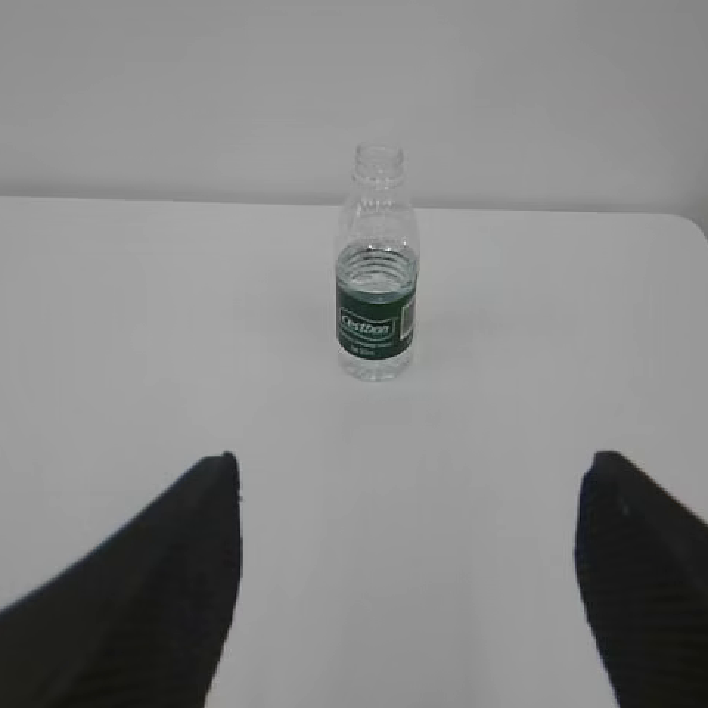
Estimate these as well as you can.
How far forward must the end effector still travel before its fingertips draw level with the bottle? Give it in cm. A rough figure will do. Return JSON.
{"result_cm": 36}
For alignment with the bottle, would you move the gripper left or right? Return JSON.
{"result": "left"}
